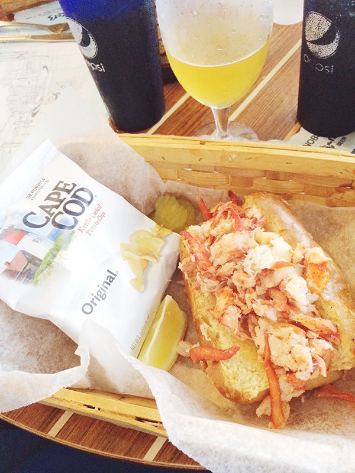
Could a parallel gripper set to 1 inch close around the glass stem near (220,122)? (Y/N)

Y

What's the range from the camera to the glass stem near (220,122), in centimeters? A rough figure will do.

71 centimeters

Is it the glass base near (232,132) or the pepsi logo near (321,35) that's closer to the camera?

the pepsi logo

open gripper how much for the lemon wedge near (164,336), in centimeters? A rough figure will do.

3 centimeters

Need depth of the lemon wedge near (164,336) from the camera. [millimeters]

631 millimeters

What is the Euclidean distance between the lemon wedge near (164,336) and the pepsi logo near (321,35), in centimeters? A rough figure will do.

30 centimeters

